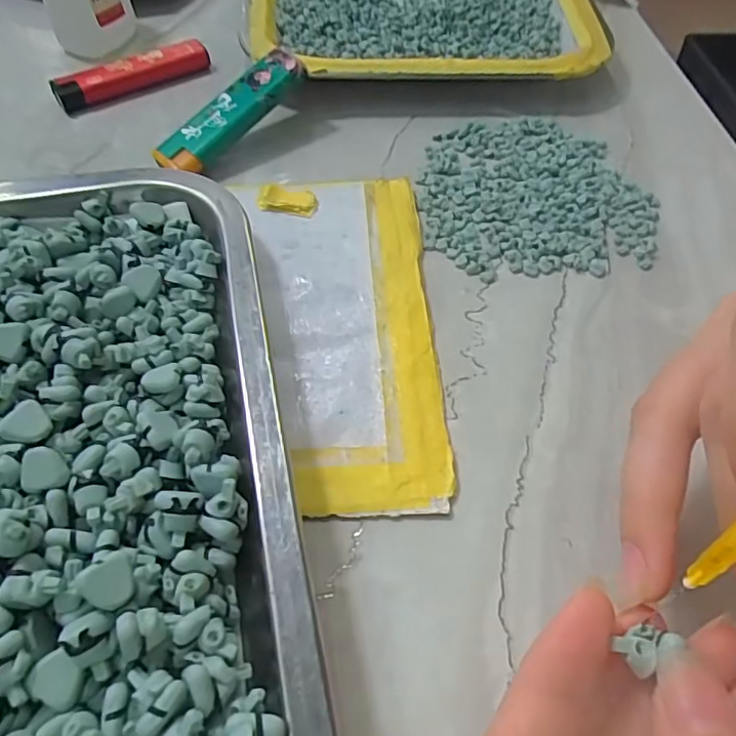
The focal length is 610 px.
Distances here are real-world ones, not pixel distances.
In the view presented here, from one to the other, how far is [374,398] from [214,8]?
11.98 inches

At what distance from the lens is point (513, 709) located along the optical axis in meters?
0.12

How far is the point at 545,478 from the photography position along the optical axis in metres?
0.20

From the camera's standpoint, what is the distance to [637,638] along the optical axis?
0.13m

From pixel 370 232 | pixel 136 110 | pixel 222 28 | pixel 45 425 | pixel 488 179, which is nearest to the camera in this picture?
pixel 45 425

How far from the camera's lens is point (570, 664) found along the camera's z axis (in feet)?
0.41

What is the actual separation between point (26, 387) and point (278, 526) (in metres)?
0.09

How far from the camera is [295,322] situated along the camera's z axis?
0.23 meters

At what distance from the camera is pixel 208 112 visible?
0.909 ft

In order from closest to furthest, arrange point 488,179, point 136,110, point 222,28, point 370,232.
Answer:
point 370,232 < point 488,179 < point 136,110 < point 222,28

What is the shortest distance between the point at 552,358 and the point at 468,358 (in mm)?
30

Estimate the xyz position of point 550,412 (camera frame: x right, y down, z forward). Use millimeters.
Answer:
(63, 15, 210)

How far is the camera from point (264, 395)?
0.602 ft

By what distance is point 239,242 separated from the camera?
0.22 meters

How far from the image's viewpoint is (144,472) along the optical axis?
0.542 feet

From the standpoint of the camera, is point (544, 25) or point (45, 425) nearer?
point (45, 425)

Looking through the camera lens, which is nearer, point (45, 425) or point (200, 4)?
point (45, 425)

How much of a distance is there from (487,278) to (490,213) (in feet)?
0.12

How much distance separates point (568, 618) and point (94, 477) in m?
0.12

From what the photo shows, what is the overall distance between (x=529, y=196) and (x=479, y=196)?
2.3 cm

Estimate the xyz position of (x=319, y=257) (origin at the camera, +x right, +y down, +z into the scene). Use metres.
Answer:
(-0.019, -0.044, 0.244)

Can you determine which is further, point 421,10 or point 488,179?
point 421,10

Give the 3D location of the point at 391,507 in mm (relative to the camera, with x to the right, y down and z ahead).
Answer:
(7, 43, 186)
